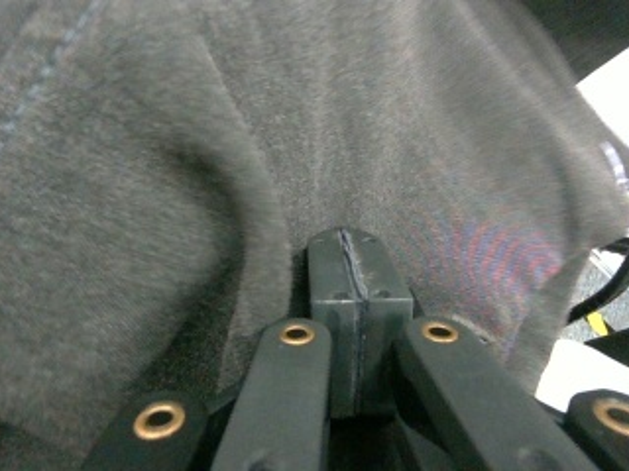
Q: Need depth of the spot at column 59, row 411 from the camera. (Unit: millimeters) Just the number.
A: 76
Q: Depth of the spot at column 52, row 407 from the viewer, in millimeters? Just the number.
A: 75
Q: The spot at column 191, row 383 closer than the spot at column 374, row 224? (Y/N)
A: Y
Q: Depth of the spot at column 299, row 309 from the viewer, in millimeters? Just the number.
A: 103
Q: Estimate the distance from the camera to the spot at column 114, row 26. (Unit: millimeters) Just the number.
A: 79
